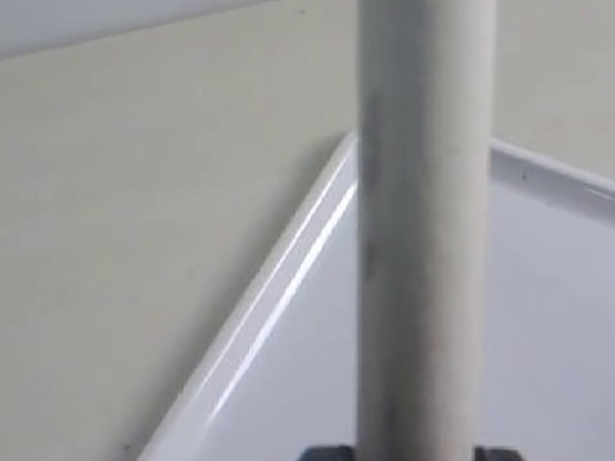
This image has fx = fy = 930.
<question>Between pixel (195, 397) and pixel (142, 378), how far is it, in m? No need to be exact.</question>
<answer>0.03 m.</answer>
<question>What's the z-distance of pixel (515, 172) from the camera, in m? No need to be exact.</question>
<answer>0.44 m.</answer>
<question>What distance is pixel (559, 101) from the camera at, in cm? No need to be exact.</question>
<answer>47 cm.</answer>
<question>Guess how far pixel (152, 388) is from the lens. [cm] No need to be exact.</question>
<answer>39 cm.</answer>
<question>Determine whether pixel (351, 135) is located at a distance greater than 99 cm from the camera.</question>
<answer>No.</answer>
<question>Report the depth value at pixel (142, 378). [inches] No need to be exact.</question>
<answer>15 in.</answer>
